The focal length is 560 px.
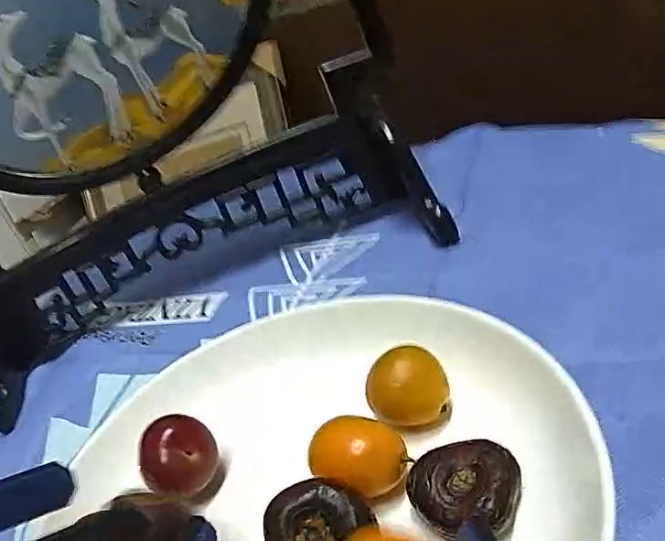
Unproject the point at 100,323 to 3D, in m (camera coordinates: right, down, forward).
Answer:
(-0.203, 0.040, 0.463)

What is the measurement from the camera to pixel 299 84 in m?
1.173

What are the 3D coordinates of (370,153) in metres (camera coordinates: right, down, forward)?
(0.030, -0.094, 0.441)

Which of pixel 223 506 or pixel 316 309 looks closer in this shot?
pixel 223 506

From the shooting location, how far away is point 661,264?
0.981ft

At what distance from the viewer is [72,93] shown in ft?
1.238

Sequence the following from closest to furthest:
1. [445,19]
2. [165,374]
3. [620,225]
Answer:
[165,374], [620,225], [445,19]

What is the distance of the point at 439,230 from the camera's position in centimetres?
39.4

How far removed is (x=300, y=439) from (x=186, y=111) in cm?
26.0

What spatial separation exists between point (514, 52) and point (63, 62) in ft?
2.839

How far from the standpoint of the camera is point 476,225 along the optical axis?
0.407 meters

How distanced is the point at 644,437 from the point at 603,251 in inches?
5.98

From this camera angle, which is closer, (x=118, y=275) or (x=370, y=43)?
(x=370, y=43)

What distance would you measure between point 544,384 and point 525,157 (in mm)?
316

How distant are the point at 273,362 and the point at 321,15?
0.974 m

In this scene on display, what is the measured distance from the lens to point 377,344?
0.945 ft

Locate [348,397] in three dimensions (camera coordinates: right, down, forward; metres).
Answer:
(0.008, 0.064, 0.278)

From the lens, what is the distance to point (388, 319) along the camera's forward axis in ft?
0.948

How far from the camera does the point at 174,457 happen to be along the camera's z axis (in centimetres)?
24.0

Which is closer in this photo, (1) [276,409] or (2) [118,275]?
(1) [276,409]

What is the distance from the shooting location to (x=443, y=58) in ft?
3.452

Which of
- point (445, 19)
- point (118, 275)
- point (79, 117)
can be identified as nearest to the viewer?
point (79, 117)

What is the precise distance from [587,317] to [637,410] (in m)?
0.074
